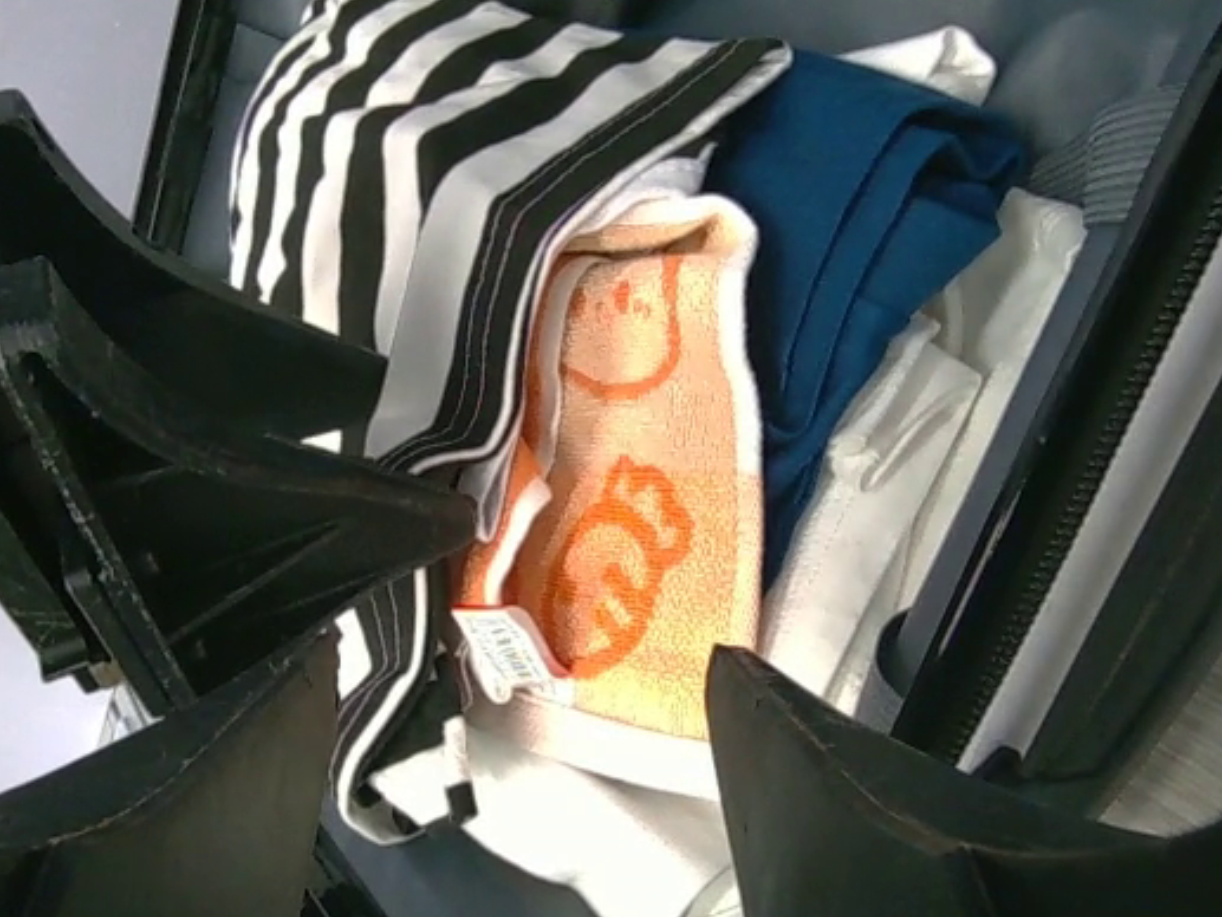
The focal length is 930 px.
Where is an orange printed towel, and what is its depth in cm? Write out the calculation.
Pixel: (620, 561)
Endpoints: (563, 758), (728, 203)
Size in the image = √((728 − 563)² + (758 − 203)²) = 579 px
True size ≈ 14.8 cm
Distance = focal length × true size ÷ size in the image = 930 × 14.8 ÷ 579 = 23.8 cm
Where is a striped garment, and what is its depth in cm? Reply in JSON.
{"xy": [438, 133], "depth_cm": 24.0}
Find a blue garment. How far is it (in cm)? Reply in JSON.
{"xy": [873, 180], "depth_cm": 18.8}
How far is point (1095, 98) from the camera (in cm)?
20.0
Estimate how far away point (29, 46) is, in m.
0.47
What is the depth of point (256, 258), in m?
0.33
